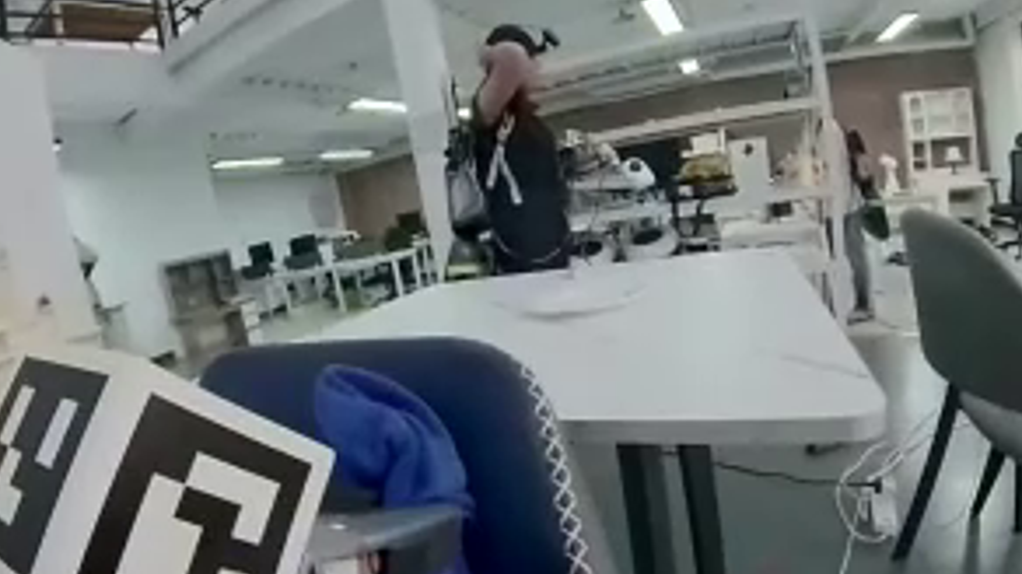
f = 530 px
(1) If you measured the blue cloth at pixel 397,449 with a tape, what would you get along its longest side (mm)?
Solution: 99
(2) How far away does the blue cloth at pixel 397,449 sit from the point where this was shot (mm)?
Solution: 259
(3) Tell me if the blue cloth at pixel 397,449 would slide into a 80 millimetres opening without touching the sides.
Solution: yes
